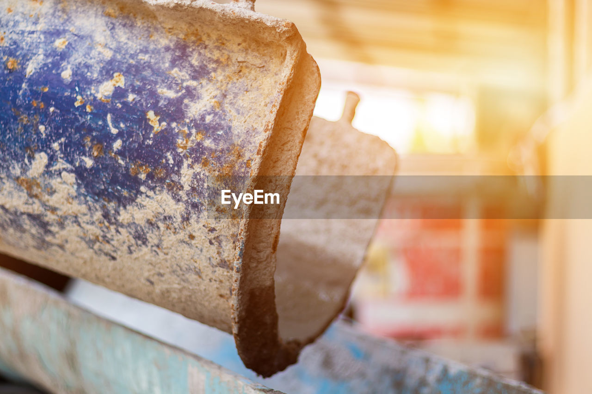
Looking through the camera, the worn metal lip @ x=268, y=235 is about 0.64 m away.
